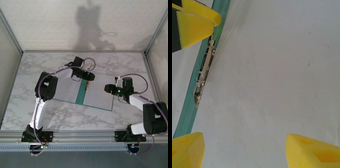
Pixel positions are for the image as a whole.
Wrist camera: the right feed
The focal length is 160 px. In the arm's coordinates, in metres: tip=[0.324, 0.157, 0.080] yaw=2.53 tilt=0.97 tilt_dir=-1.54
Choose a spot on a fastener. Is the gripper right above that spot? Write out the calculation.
Fastener: pixel (205, 72)
Going straight down, the gripper lands at: (294, 136)
Offset right in the picture: about -0.131 m
Offset up in the picture: about 0.089 m
Picture right, in the arm's axes = (cos(yaw), sin(yaw)) = (cos(2.53), sin(2.53)) = (-0.819, 0.574)
Picture up, in the arm's axes = (-sin(yaw), cos(yaw)) = (-0.574, -0.819)
Move = offset right * picture right + offset up * picture up = -0.131 * (-0.819, 0.574) + 0.089 * (-0.574, -0.819) = (0.056, -0.148) m
Target = tip + move = (0.324, 0.157) + (0.056, -0.148) = (0.380, 0.009) m
Length of the move = sqrt(0.056^2 + (-0.148)^2) = 0.158 m
Lined up (within 0.02 m)? 0.158 >= 0.02, so no
